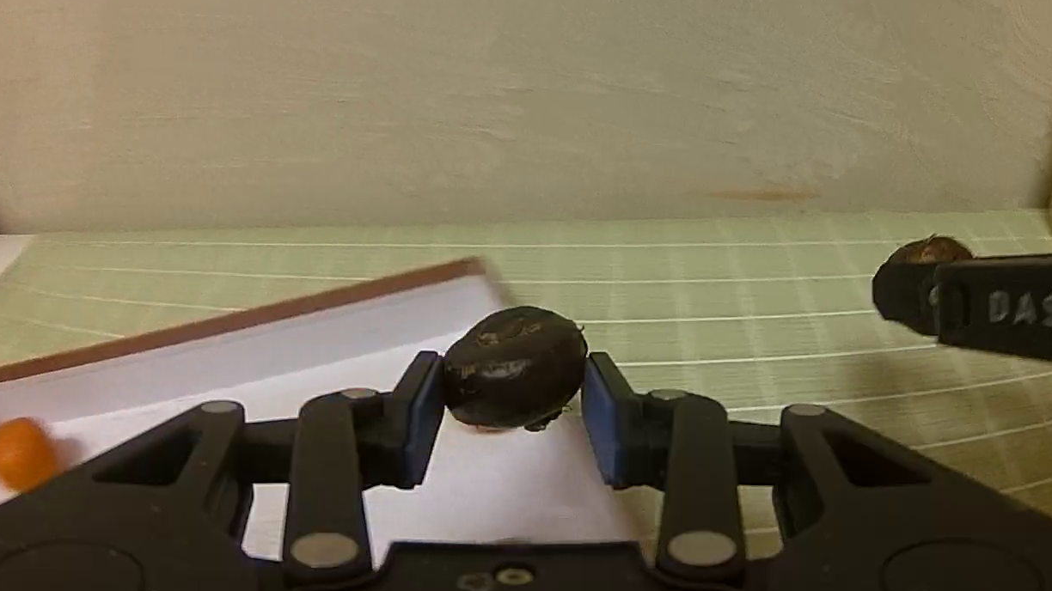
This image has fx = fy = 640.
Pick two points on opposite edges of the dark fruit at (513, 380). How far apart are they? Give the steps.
True span ≈ 3.0 cm
Opposite edges: (511, 428), (517, 307)
Apparent span = √((517 − 511)² + (428 − 307)²) = 121 px
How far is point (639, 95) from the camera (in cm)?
41.5
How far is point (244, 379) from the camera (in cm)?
31.3
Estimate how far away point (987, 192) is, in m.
0.415
